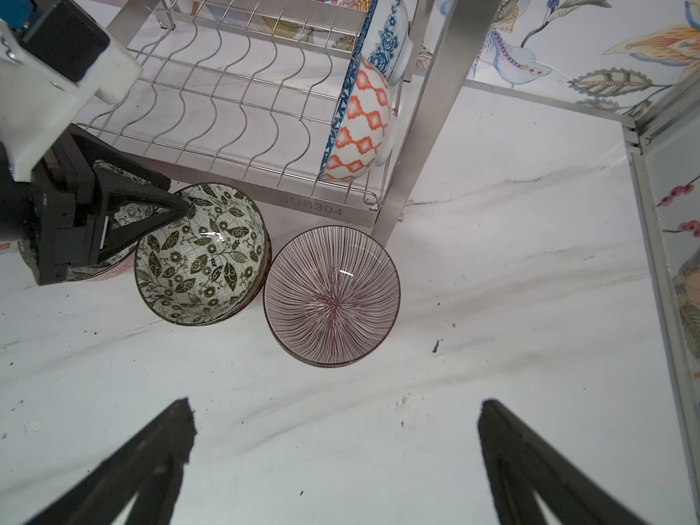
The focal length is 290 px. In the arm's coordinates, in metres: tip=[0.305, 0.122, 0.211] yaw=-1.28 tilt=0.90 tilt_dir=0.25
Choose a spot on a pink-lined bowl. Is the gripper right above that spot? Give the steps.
Pink-lined bowl: at (331, 295)
Going straight down, the gripper lands at: (321, 401)
Offset right in the picture ≈ 0.008 m
Offset up in the picture ≈ 0.087 m
Picture right, in the arm's axes = (cos(yaw), sin(yaw)) = (cos(-1.28), sin(-1.28)) = (0.287, -0.958)
Picture up, in the arm's axes = (-sin(yaw), cos(yaw)) = (0.958, 0.287)
Move = offset right × picture right + offset up × picture up = 0.008 × (0.287, -0.958) + 0.087 × (0.958, 0.287) = (0.086, 0.017) m
Target = tip + move = (0.305, 0.122) + (0.086, 0.017) = (0.391, 0.139) m
Length of the move = √(0.086² + 0.017²) = 0.088 m
Lined up (within 0.02 m)? 0.088 ≥ 0.02, so no
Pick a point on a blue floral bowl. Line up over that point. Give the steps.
Blue floral bowl: at (393, 40)
Going straight down, the gripper lands at: (321, 401)
Offset right in the picture ≈ 0.070 m
Offset up in the picture ≈ 0.313 m
Picture right, in the arm's axes = (cos(yaw), sin(yaw)) = (cos(-1.28), sin(-1.28)) = (0.287, -0.958)
Picture up, in the arm's axes = (-sin(yaw), cos(yaw)) = (0.958, 0.287)
Move = offset right × picture right + offset up × picture up = 0.070 × (0.287, -0.958) + 0.313 × (0.958, 0.287) = (0.320, 0.023) m
Target = tip + move = (0.305, 0.122) + (0.320, 0.023) = (0.625, 0.145) m
Length of the move = √(0.320² + 0.023²) = 0.321 m
Lined up before the move (within 0.02 m)? 0.321 ≥ 0.02, so no
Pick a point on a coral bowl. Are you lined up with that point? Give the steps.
Coral bowl: at (363, 123)
Going straight down, the gripper lands at: (321, 401)
Offset right in the picture ≈ 0.032 m
Offset up in the picture ≈ 0.198 m
Picture right, in the arm's axes = (cos(yaw), sin(yaw)) = (cos(-1.28), sin(-1.28)) = (0.287, -0.958)
Picture up, in the arm's axes = (-sin(yaw), cos(yaw)) = (0.958, 0.287)
Move = offset right × picture right + offset up × picture up = 0.032 × (0.287, -0.958) + 0.198 × (0.958, 0.287) = (0.199, 0.026) m
Target = tip + move = (0.305, 0.122) + (0.199, 0.026) = (0.504, 0.148) m
Length of the move = √(0.199² + 0.026²) = 0.201 m
Lined up (within 0.02 m)? 0.201 ≥ 0.02, so no
